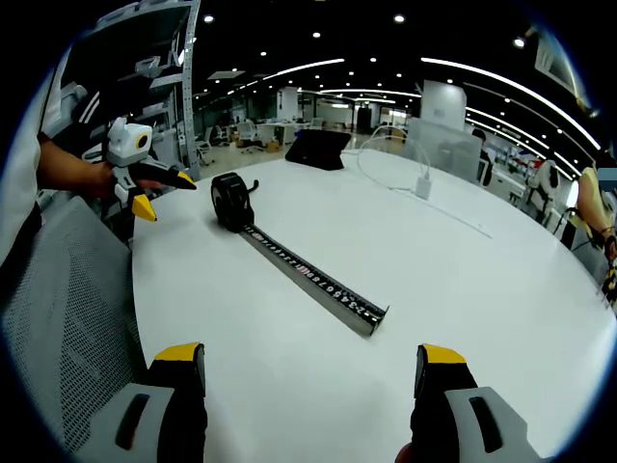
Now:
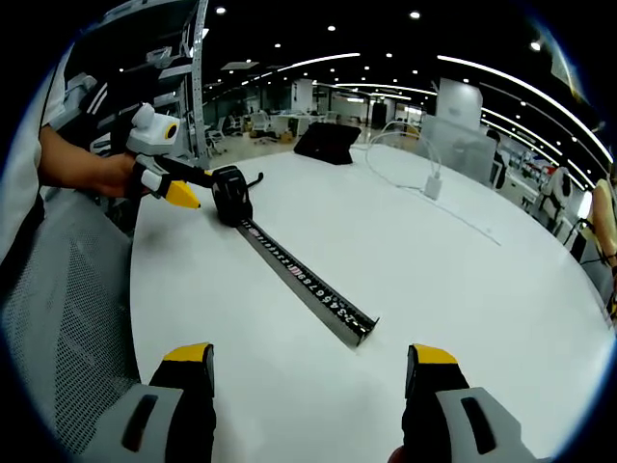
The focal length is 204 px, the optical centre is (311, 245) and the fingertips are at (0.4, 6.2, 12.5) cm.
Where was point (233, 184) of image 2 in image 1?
[235, 190]
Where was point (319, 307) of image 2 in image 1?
[330, 302]
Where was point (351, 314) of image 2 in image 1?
[361, 306]
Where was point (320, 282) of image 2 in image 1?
[329, 279]
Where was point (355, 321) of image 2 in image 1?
[366, 312]
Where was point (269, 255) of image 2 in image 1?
[275, 257]
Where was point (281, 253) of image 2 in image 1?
[287, 254]
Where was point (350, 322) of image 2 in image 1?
[362, 313]
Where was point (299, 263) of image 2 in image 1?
[306, 263]
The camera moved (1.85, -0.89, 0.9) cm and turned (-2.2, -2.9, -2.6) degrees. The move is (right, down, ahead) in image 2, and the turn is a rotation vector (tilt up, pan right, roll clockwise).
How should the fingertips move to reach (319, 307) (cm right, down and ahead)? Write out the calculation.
Same point in image 1: (330, 302)
Lens distortion: small
Without the rotation = (330, 302) rotated by (2.2, 2.9, 2.6) degrees = (338, 295)
Shift in x = 338 - 319 = 19 px
Pixels from centre = 338 - 311 = 27 px
Depth = (focal length * move right - pixels from centre * move ahead) / shift = (204 * 1.85 - 27 * 0.9) / 19 = (377.4 - 24.3) / 19 = 353.1 / 19 = 18.6 cm
Right of the camera ~ 0.8 cm
Down from the camera ~ 5.8 cm
Offset = (right, down, depth) - fingertips = (0.8, 5.8, 18.6) - (0.4, 6.2, 12.5) = (0.4, -0.4, 6.1) cm
Is that point where the fingertips would close? no
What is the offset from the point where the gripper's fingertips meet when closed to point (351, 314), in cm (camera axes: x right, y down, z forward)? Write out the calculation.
Same point in image 1: (361, 306)
Lens distortion: small
Without the rotation = (361, 306) rotated by (2.2, 2.9, 2.6) degrees = (369, 301)
Shift in x = 369 - 351 = 18 px
Pixels from centre = 369 - 311 = 58 px
Depth = (focal length * move right - pixels from centre * move ahead) / shift = (204 * 1.85 - 58 * 0.9) / 18 = (377.4 - 52.2) / 18 = 325.2 / 18 = 18.1 cm
Right of the camera ~ 3.8 cm
Down from the camera ~ 6.5 cm
Offset = (right, down, depth) - fingertips = (3.8, 6.5, 18.1) - (0.4, 6.2, 12.5) = (3.4, 0.3, 5.6) cm
Is that point where the fingertips would close? no
